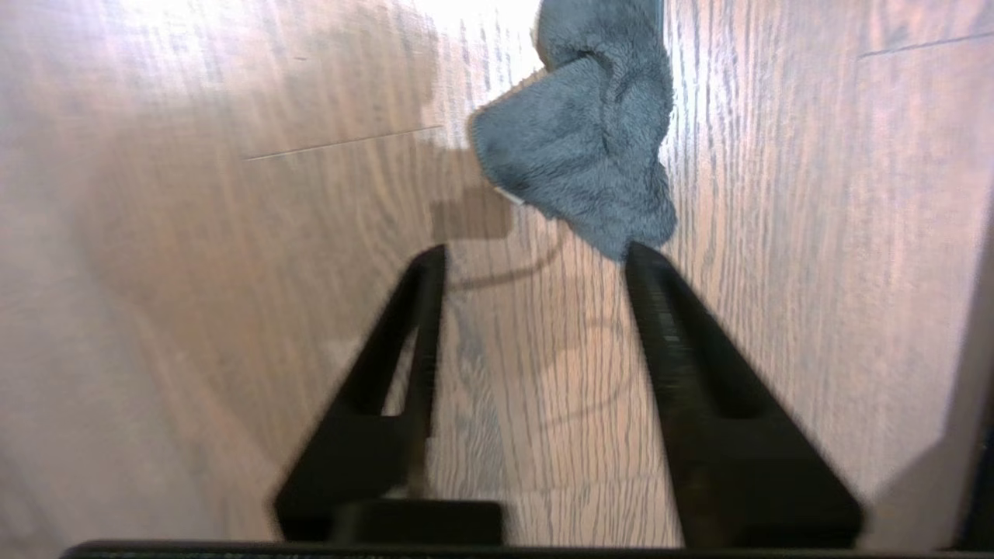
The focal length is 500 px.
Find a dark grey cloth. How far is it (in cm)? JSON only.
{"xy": [568, 138], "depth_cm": 26.3}
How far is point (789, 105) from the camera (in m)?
0.317
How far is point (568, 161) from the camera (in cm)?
26.7
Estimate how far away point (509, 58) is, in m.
0.303
